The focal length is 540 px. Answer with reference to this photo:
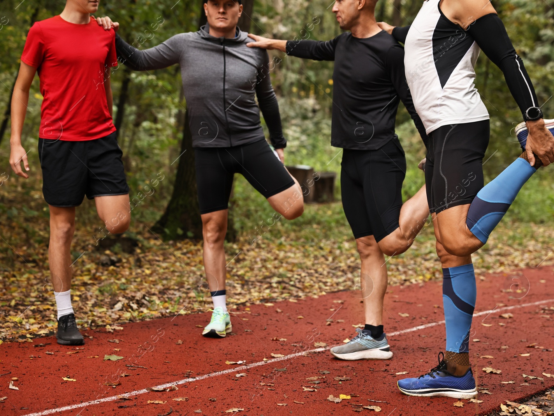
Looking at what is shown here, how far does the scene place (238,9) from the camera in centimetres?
435

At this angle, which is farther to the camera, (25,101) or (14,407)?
(25,101)

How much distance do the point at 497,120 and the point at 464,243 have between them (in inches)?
456

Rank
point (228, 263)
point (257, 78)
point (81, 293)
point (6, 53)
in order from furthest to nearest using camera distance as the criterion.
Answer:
point (6, 53)
point (228, 263)
point (81, 293)
point (257, 78)

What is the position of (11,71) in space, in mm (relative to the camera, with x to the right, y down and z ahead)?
(-4892, -2504, 10063)

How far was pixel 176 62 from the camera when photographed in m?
4.44

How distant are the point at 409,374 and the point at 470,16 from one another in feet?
7.58

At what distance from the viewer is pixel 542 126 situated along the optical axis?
2731 mm

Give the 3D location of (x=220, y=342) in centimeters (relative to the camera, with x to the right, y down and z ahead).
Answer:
(-45, 107, 435)

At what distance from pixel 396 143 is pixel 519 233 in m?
9.26

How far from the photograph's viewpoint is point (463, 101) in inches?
117

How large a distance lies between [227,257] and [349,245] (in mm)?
2621

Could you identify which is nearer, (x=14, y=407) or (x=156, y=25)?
(x=14, y=407)

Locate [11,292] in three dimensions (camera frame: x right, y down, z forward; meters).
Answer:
(-2.83, 0.90, 5.82)

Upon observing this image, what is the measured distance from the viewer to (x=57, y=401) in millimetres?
3073

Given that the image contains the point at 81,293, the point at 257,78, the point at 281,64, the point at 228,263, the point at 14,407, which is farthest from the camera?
the point at 281,64

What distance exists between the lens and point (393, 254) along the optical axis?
3689mm

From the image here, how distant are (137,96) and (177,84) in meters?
0.80

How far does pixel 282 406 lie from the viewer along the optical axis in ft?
10.2

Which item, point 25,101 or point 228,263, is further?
point 228,263

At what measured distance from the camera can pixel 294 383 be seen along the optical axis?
349 centimetres

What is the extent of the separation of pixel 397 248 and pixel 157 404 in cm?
183

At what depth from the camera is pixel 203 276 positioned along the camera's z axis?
6948mm
